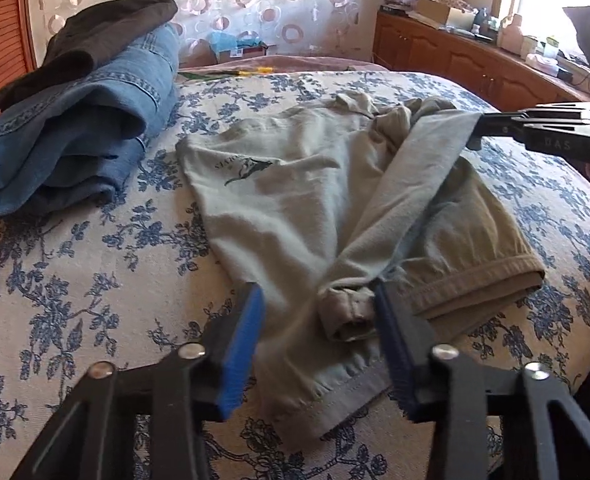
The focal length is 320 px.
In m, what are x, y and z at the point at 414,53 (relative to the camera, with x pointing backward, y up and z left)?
(-1.642, 1.154, -0.737)

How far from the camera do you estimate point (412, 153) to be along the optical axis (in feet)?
0.66

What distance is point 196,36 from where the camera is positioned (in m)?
1.65

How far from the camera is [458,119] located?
0.730ft

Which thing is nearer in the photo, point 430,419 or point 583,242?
point 430,419

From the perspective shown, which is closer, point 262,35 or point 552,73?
point 552,73

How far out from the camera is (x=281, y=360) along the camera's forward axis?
11.9 centimetres

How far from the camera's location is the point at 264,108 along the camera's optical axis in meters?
0.33

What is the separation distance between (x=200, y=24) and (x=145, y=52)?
1.90 m

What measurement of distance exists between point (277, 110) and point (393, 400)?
296 millimetres

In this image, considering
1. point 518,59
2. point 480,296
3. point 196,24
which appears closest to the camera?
point 480,296

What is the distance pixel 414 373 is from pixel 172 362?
60 mm

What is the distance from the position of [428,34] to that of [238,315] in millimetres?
2010

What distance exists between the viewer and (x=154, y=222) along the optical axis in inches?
7.88

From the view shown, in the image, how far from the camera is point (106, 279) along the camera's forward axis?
16.6 cm

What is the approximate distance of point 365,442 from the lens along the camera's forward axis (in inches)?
4.49

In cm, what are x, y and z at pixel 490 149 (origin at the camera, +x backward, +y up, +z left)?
(-29.8, 9.9, -21.9)

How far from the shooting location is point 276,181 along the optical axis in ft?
0.73

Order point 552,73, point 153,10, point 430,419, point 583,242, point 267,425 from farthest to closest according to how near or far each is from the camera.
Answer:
point 552,73, point 153,10, point 583,242, point 267,425, point 430,419

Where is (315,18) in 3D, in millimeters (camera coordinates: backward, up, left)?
(-1747, 1463, -113)

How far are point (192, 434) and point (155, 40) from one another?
0.32m

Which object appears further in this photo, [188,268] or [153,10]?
[153,10]

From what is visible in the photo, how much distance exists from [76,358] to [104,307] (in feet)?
0.11
